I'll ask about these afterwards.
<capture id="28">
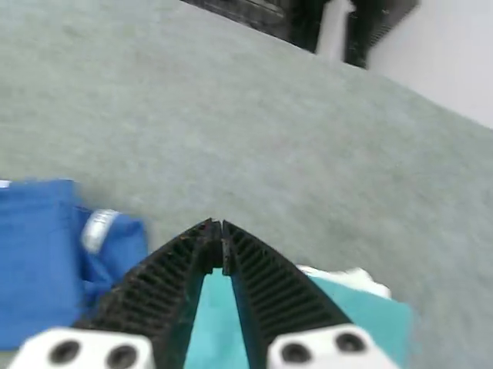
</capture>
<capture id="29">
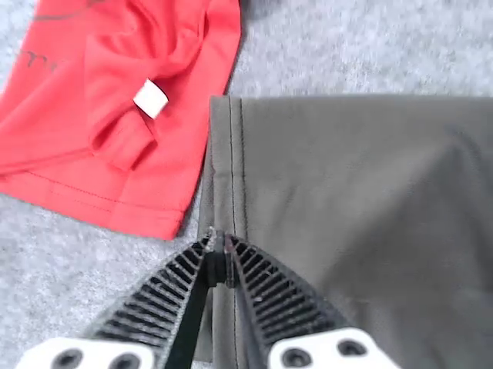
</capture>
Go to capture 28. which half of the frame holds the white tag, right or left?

Left.

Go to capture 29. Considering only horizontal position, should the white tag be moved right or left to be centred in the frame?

Right.

